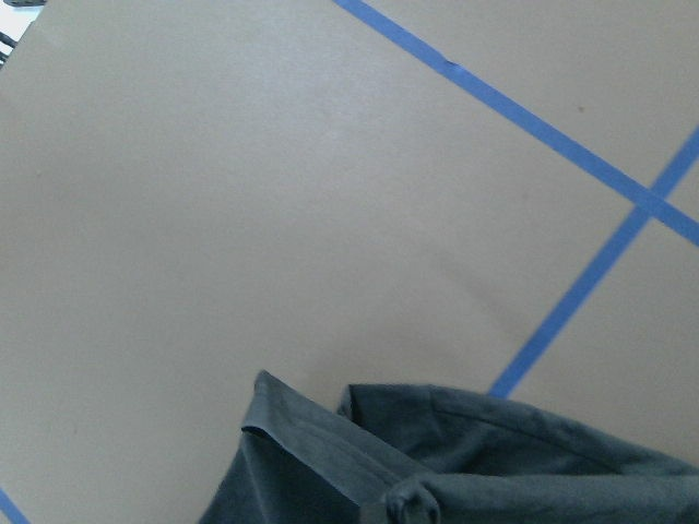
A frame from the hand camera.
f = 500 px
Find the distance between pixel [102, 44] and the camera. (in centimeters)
Around 34.5 centimeters
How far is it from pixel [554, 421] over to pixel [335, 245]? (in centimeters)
Around 15.1 centimeters
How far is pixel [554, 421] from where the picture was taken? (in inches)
Around 10.2 inches
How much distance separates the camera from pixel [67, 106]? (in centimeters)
Around 34.6 centimeters
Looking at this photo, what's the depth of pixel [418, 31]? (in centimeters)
Around 29.7 centimeters
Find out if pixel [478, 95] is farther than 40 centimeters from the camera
No
